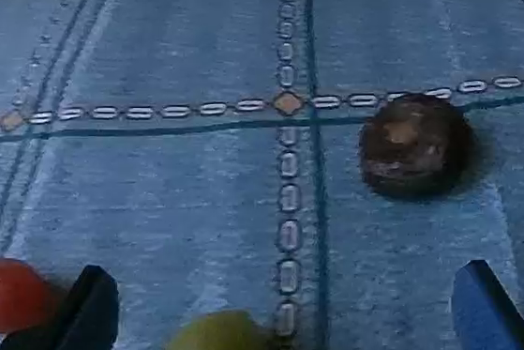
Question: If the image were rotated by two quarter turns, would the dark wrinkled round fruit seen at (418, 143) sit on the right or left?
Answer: Left.

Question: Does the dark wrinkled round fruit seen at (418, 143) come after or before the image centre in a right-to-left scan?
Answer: Before.

